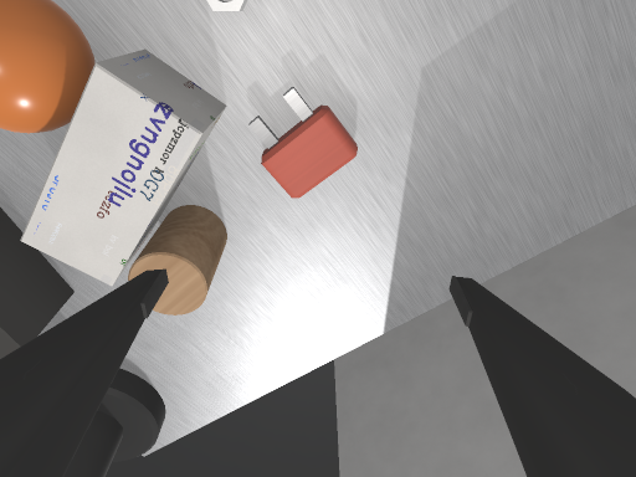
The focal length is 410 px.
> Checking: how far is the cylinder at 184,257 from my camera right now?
~0.188 metres
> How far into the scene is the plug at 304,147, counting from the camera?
~0.198 metres
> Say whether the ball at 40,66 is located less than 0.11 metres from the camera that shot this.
no
